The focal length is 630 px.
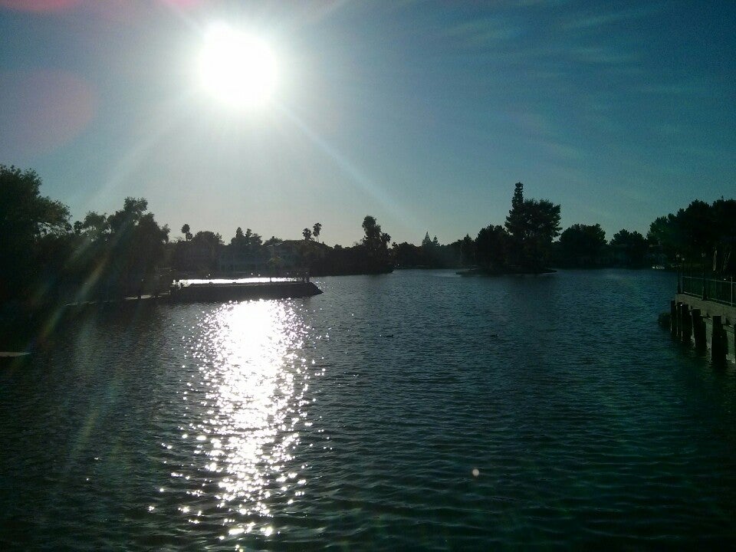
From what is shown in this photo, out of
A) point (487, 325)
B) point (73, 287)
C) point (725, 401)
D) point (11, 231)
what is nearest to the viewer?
point (725, 401)

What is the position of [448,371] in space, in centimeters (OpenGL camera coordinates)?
(339, -400, -2653)

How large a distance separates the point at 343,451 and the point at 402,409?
4435 millimetres

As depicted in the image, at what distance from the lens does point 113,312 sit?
7031 cm

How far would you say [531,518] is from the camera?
1135cm

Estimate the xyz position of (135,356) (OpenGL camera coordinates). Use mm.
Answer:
(-12802, -4408, -34875)

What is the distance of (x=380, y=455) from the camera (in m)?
15.2

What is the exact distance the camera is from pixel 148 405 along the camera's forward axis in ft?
70.8

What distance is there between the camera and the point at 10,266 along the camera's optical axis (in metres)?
59.4

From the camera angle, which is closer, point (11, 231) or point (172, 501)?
point (172, 501)

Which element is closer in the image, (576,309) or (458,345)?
(458,345)

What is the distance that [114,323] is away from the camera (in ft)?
188

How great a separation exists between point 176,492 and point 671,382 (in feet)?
60.3

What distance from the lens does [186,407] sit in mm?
21234

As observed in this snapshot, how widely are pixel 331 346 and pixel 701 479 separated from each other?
2551 centimetres

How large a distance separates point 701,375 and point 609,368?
349cm

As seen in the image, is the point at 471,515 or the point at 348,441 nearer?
the point at 471,515

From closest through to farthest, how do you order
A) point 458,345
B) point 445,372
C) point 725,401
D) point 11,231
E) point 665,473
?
1. point 665,473
2. point 725,401
3. point 445,372
4. point 458,345
5. point 11,231

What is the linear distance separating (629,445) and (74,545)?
12.4 metres

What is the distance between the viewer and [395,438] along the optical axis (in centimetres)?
1664

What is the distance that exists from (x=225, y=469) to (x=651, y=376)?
695 inches

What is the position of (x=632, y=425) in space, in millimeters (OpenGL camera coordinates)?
(7274, -4095, -17406)

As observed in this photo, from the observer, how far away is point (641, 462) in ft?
46.7
